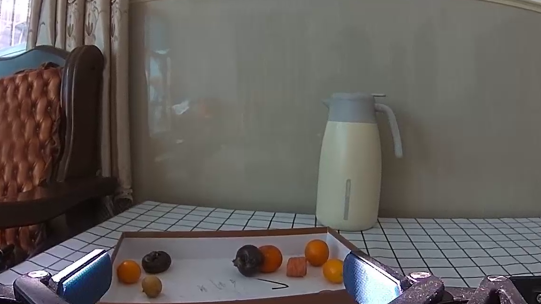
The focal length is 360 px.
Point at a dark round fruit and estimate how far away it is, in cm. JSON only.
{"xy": [156, 262], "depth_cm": 47.5}
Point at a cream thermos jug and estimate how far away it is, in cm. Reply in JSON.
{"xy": [350, 149], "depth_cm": 65.2}
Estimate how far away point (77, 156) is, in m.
0.78
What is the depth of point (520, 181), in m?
0.67
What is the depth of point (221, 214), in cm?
79.3
